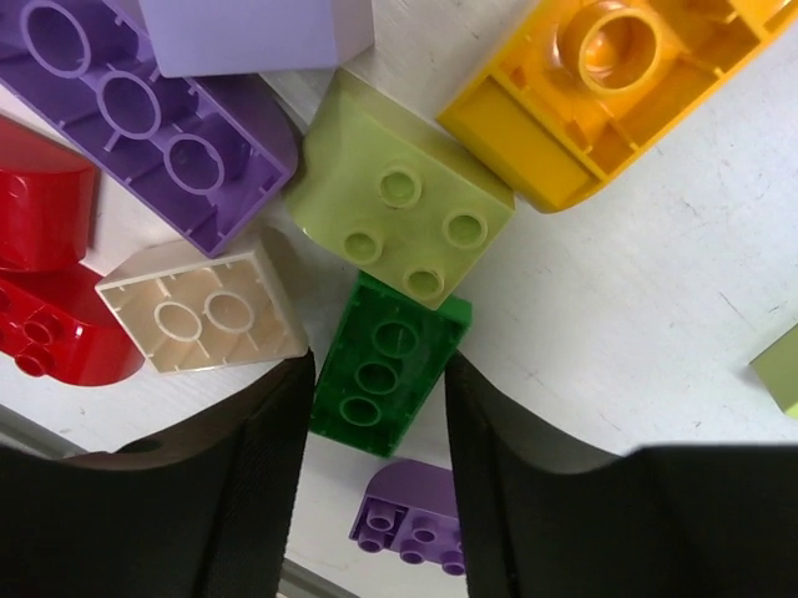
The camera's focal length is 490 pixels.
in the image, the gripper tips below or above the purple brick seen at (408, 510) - above
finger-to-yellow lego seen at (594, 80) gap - 95 mm
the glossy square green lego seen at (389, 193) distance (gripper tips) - 62 mm
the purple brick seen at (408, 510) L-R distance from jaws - 10 mm to the right
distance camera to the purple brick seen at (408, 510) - 166 mm
